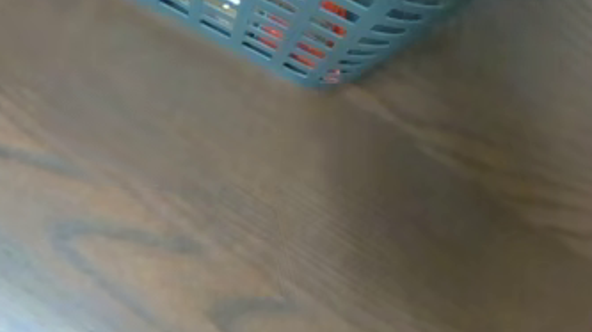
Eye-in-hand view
the point at (40, 29) depth = 45.9 centimeters
the point at (296, 102) distance from lens = 49.9 centimeters
distance from camera to the point at (194, 94) = 47.8 centimeters
camera-to-point at (235, 311) distance = 44.6 centimeters
the point at (363, 190) compared to the point at (72, 297), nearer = The point at (72, 297)
depth reading for the point at (566, 178) = 54.8 centimeters
